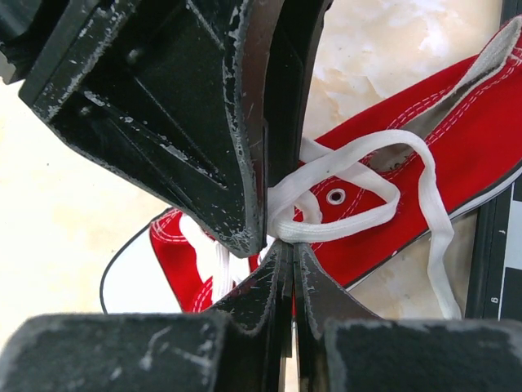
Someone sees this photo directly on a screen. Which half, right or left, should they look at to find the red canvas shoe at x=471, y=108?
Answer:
Right
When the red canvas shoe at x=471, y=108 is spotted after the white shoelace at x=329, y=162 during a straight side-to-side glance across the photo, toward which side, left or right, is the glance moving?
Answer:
Right
